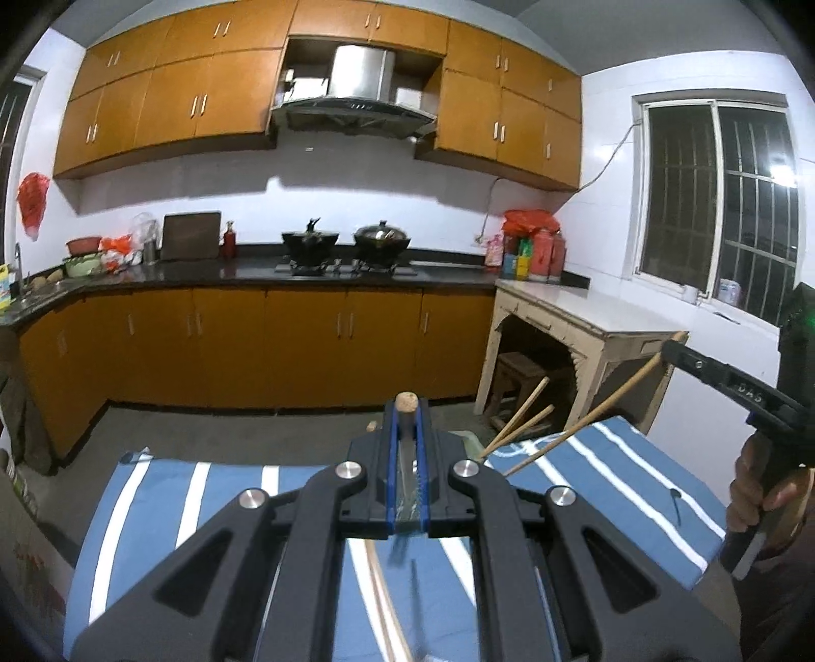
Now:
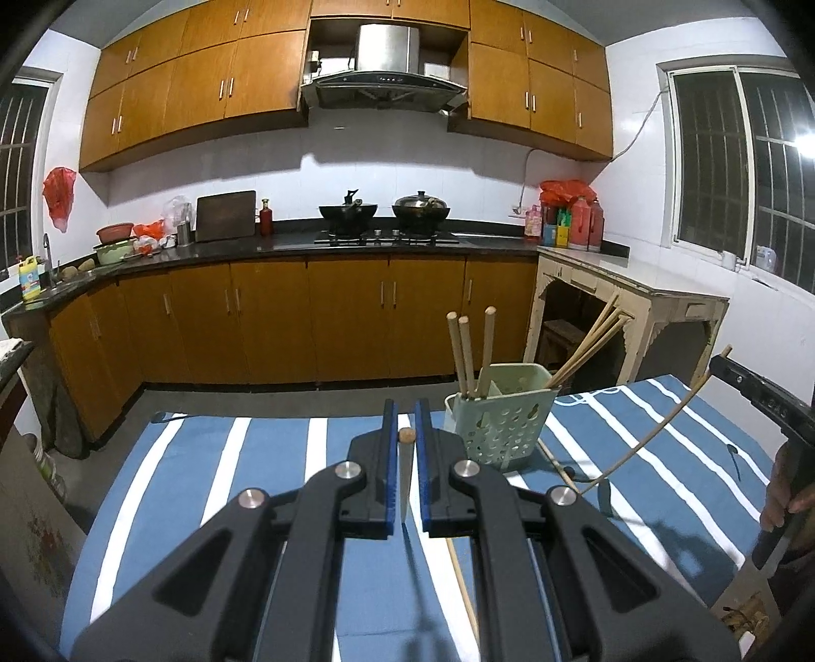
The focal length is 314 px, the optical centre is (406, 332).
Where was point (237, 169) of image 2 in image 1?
[205, 187]
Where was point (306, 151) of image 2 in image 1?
[273, 173]
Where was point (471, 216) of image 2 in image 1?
[433, 244]
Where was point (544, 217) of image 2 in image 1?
[505, 246]
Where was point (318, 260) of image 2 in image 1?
[277, 290]
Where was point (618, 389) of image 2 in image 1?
[561, 437]
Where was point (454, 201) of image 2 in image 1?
[416, 230]
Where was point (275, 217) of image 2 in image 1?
[239, 240]
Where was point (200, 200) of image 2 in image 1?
[167, 218]
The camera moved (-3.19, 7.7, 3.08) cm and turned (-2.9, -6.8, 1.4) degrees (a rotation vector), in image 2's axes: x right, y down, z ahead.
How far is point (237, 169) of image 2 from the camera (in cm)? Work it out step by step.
Same point in image 1: (205, 187)
Lens distortion: too large to triangulate
Depth by eye ≈ 155.1 cm
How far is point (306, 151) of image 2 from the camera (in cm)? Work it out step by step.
Same point in image 1: (273, 173)
Lens distortion: too large to triangulate
Depth by eye ≈ 160.5 cm
